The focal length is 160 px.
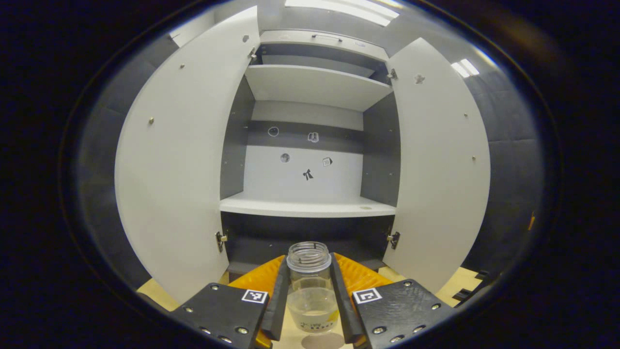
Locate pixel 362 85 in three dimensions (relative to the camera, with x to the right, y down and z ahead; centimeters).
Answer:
(18.5, -36.1, 42.8)

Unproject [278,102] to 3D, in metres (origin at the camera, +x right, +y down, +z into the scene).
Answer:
(-0.139, -0.382, 0.612)

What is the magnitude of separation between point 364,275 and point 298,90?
62.8 centimetres

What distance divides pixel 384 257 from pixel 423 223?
8.34 inches

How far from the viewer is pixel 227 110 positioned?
0.295 m

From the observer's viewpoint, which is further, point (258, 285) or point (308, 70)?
point (308, 70)

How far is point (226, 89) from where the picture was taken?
0.841 feet

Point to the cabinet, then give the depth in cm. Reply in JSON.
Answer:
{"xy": [310, 145], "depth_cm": 64.8}

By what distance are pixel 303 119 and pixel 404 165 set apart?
0.460 m

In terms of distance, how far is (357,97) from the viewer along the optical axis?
1.720 ft

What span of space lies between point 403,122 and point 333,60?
15.55 inches

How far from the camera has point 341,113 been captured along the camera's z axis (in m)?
0.657

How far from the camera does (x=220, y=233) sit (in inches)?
12.27

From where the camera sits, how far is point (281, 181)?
0.640 metres

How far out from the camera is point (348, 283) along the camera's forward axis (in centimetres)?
8.3

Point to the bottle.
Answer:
(311, 291)

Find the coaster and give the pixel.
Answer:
(322, 341)

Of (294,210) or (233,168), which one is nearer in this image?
(294,210)

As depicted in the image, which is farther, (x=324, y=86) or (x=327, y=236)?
(x=327, y=236)

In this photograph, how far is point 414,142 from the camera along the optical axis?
339 mm
